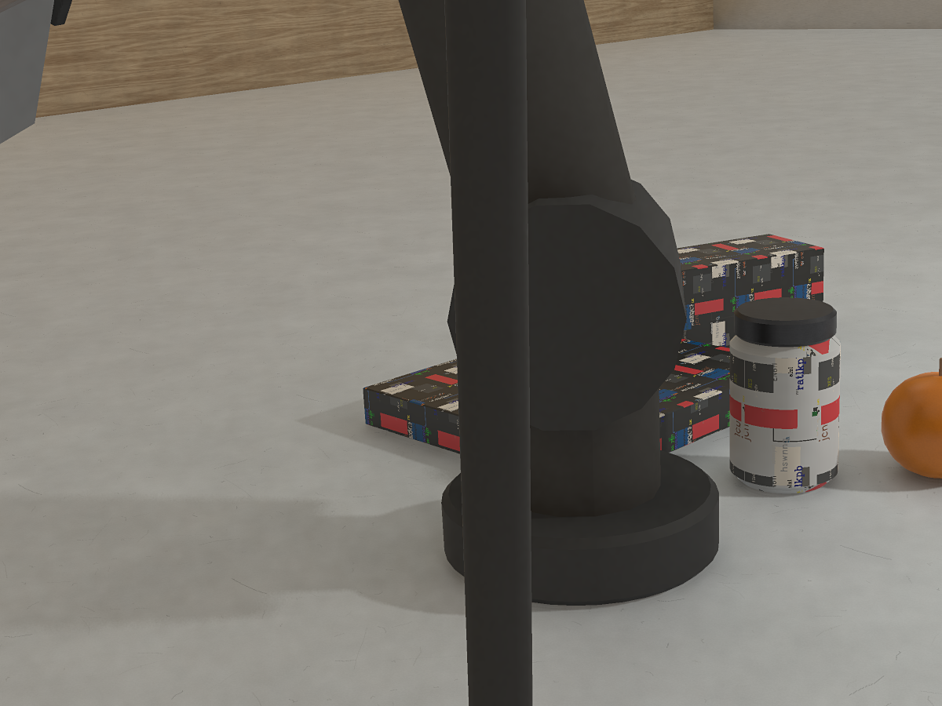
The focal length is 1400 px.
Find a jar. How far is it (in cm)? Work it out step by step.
Pixel: (784, 394)
Edges: (785, 297), (785, 493)
Span in the image = 493 - 297 = 196 px
Physical span ~ 11.2 cm
Distance from the camera = focal length * physical span / span in the image = 1400 * 11.2 / 196 = 80.0 cm
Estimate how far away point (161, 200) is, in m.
1.928
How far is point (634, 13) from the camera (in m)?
4.621
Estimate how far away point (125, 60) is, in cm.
329.6
